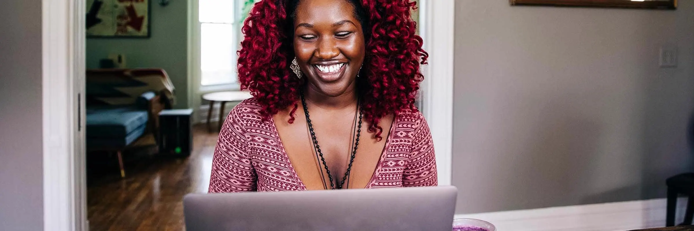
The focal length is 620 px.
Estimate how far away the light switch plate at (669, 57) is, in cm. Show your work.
Endpoints: (667, 47), (667, 67)
Real size ≈ 9.9 cm
Size in the image = 67 - 47 = 20 px
Distance from the camera = focal length × real size / size in the image = 620 × 9.9 / 20 = 306.9 cm
